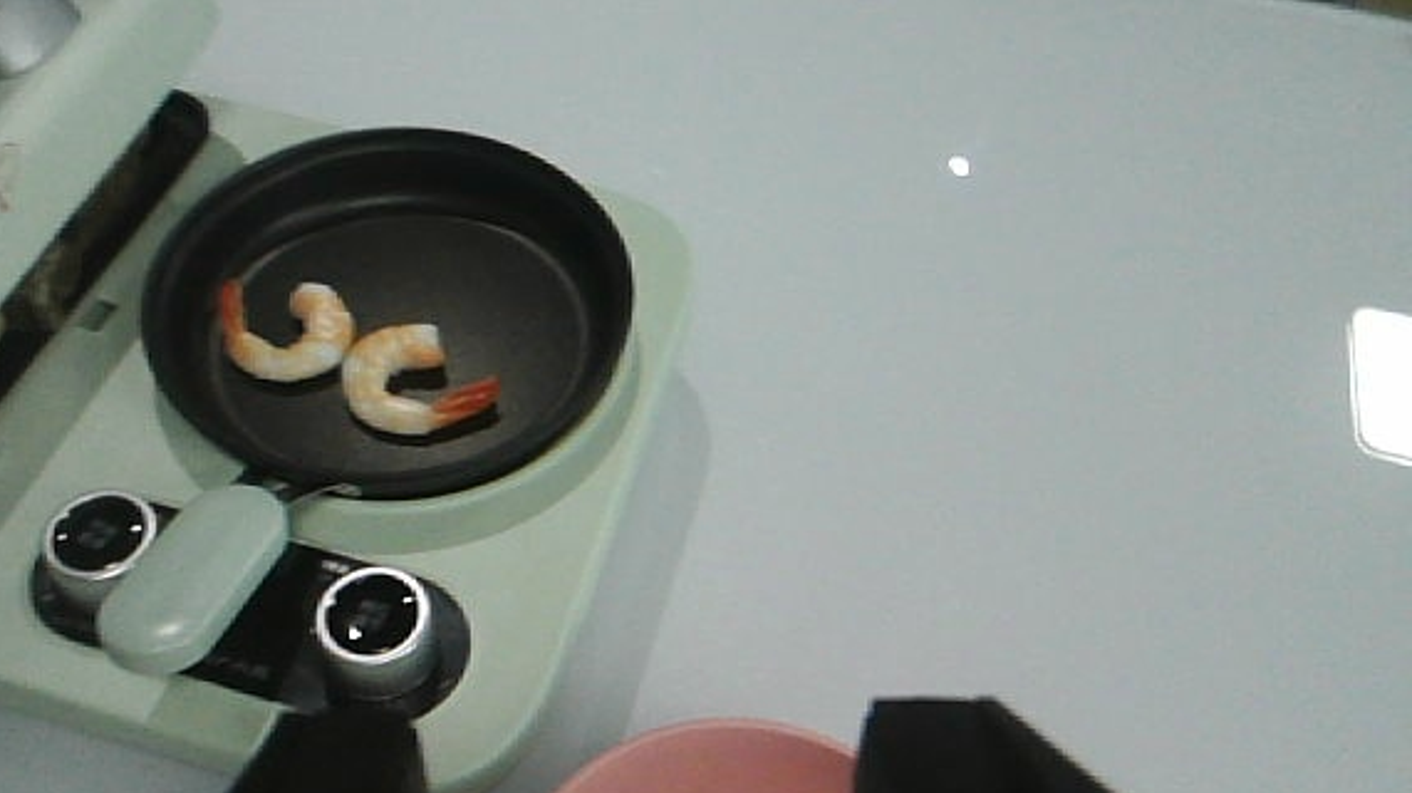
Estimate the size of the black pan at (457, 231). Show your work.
Physical size ≈ 16.2 cm
Edges: (144, 313), (630, 313)
Size in pixels = 630 - 144 = 486 px
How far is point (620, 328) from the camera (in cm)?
40.9
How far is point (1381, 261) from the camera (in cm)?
55.6
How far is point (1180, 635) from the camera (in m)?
0.435
